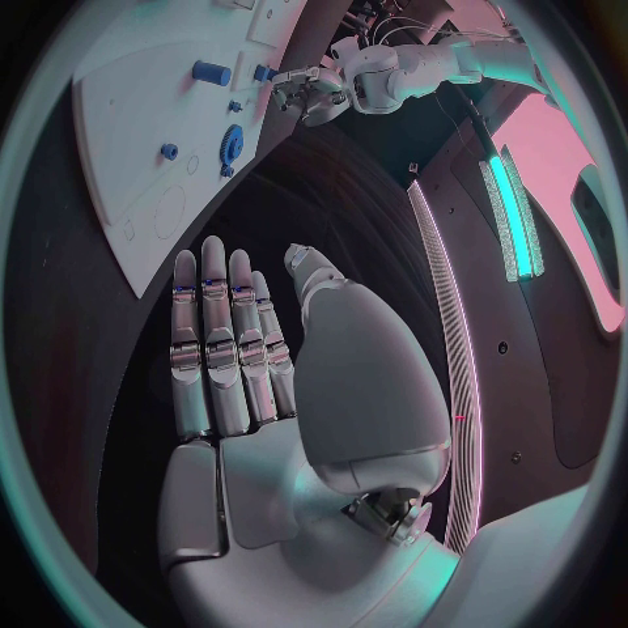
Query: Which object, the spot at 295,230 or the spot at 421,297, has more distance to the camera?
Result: The spot at 421,297.
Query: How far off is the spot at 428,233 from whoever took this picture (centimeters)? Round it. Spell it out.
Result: Two hundred eleven centimetres.
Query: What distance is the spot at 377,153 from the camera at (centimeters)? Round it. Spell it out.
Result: Two hundred forty-one centimetres.
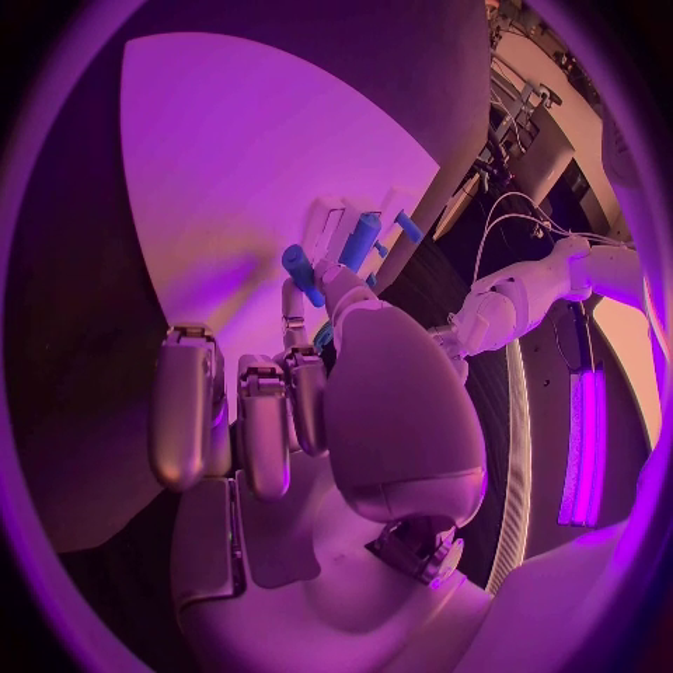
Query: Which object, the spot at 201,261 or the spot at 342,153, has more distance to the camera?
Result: The spot at 342,153.
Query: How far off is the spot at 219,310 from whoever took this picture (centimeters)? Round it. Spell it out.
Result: Twelve centimetres.
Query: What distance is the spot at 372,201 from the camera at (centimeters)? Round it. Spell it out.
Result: Eighteen centimetres.
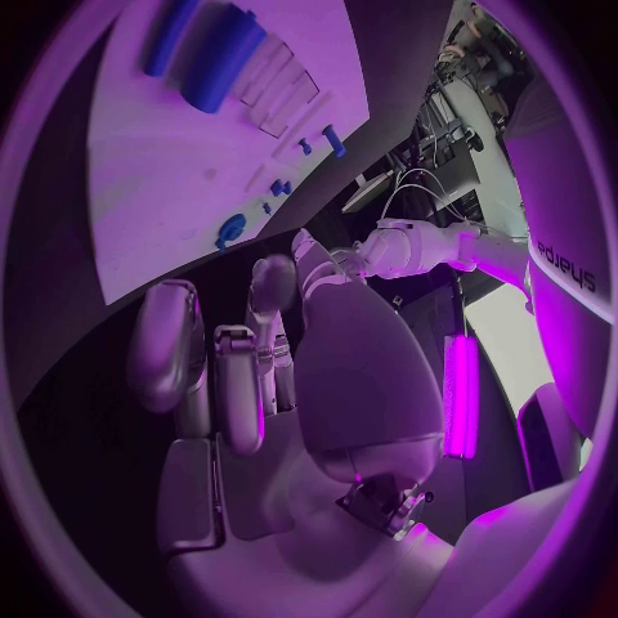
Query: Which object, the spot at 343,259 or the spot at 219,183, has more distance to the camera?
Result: The spot at 343,259.
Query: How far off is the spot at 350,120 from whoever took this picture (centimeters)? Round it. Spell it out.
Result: Twenty-four centimetres.
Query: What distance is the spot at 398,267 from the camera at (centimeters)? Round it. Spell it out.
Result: Thirty-two centimetres.
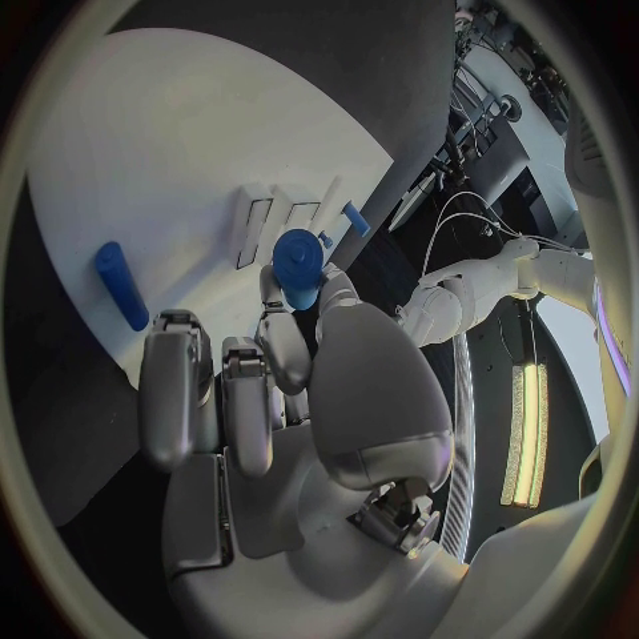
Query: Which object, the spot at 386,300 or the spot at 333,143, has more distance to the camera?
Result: The spot at 386,300.
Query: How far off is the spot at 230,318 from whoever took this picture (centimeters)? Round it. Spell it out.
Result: Twenty-two centimetres.
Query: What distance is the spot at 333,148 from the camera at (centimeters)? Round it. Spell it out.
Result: Thirteen centimetres.
